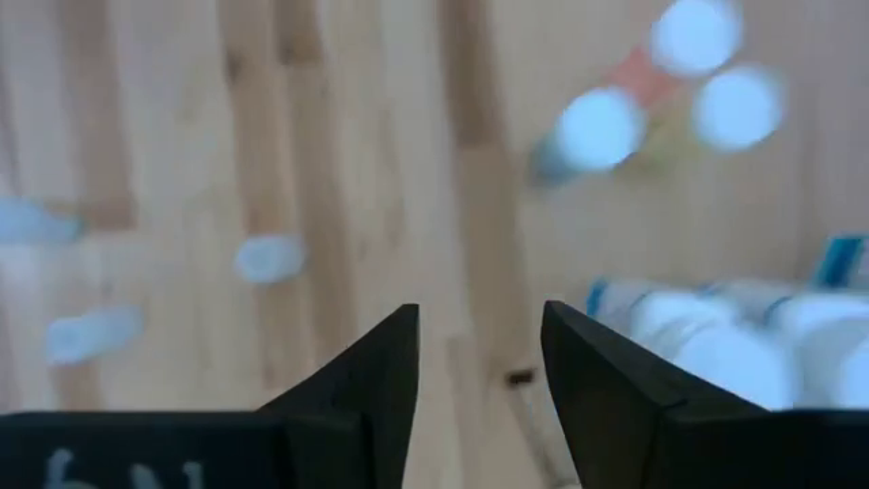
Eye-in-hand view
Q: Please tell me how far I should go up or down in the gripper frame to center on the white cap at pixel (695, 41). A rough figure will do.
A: up 7cm
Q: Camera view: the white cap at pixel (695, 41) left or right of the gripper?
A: right
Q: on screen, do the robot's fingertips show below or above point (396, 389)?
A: above
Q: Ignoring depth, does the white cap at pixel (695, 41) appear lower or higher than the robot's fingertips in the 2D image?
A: higher
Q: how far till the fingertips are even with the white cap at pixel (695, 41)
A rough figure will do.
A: 7cm
